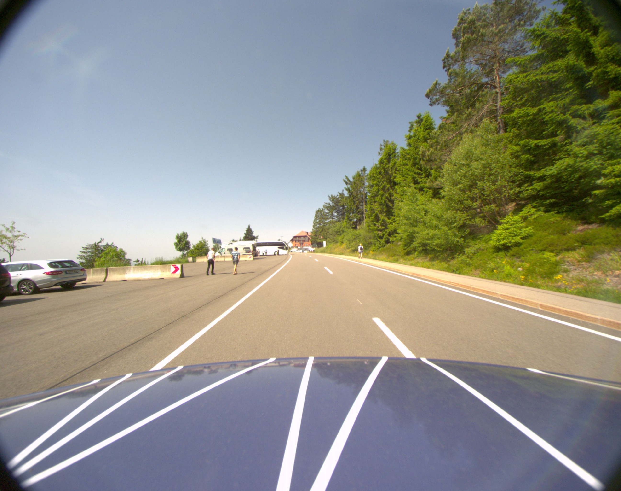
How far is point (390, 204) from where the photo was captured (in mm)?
28149

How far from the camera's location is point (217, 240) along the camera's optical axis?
1884 inches

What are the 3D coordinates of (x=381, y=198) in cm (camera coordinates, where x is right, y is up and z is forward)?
(907, 644, 2826)

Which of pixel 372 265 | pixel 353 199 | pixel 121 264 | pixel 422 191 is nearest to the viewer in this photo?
pixel 372 265

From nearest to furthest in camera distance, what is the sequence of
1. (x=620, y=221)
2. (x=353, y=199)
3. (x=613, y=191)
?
(x=620, y=221) → (x=613, y=191) → (x=353, y=199)

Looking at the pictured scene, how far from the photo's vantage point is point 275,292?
8.29m

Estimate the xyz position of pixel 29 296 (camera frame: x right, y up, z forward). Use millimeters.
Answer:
(-11892, -2055, 9188)

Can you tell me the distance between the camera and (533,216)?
10384 millimetres

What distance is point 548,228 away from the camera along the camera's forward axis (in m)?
9.39

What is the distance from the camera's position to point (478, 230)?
12.8 metres

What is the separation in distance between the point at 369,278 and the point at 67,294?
13.7 m

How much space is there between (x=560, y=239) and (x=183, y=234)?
3773cm

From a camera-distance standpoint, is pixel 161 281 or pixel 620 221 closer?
pixel 620 221

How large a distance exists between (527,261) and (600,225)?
2.63 metres

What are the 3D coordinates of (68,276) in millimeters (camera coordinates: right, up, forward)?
(-11130, -1281, 9963)

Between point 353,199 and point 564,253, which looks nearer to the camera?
point 564,253

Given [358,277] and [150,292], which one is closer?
[150,292]

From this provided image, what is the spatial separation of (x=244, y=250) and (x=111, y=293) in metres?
24.8

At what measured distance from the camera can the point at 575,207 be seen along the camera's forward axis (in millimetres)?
9669

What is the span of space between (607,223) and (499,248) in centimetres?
307

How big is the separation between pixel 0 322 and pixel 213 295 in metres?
5.09

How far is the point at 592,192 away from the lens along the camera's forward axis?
956 centimetres

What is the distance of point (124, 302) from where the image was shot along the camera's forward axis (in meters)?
7.54
